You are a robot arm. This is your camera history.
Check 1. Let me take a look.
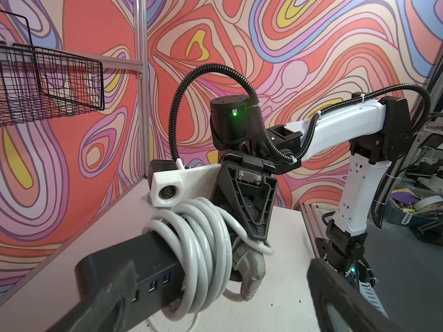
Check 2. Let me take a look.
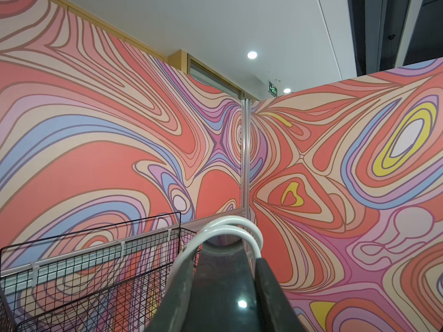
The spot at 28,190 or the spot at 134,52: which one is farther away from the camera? the spot at 134,52
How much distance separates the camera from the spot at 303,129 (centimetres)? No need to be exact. 78 cm
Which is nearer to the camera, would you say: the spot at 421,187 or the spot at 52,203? the spot at 52,203
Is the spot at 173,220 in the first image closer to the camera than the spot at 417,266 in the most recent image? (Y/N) Y
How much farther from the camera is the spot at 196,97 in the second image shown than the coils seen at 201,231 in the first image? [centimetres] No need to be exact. 58 cm
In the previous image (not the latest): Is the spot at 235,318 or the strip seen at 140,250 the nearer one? the strip seen at 140,250
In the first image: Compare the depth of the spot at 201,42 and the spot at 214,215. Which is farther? the spot at 201,42
